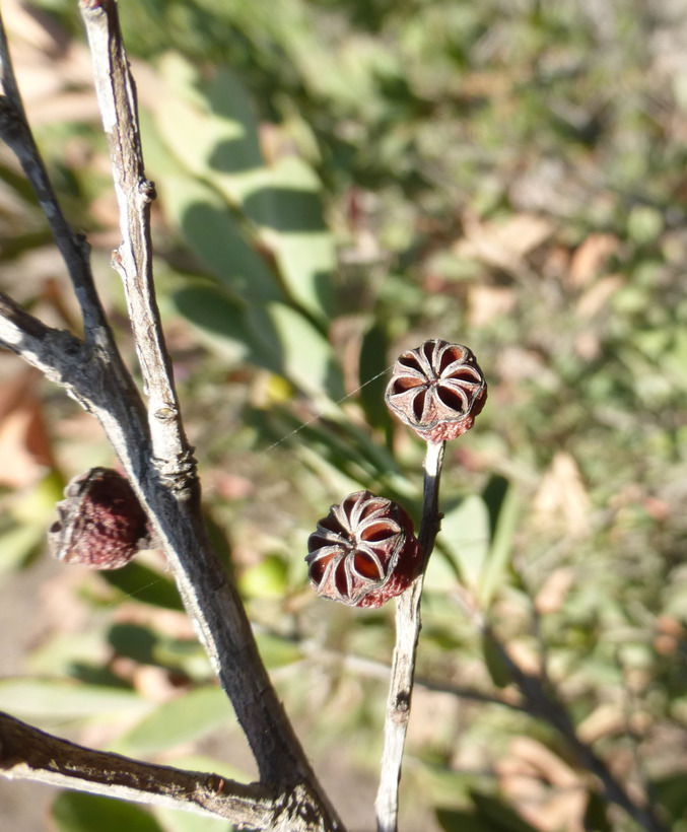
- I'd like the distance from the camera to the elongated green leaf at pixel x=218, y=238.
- Looks like 0.088 metres.
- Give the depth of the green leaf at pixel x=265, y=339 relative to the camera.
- Depth: 0.084 metres.
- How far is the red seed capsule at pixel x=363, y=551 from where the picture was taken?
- I'd estimate 0.058 metres.
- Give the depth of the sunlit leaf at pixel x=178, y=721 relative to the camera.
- About 0.084 metres from the camera.
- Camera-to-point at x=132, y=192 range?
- Depth: 0.053 metres.
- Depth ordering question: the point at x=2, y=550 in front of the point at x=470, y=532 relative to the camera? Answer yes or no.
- no
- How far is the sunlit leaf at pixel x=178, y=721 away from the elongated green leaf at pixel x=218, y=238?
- About 0.044 metres apart.
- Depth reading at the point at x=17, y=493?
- The camera is 0.110 metres from the point at x=17, y=493.
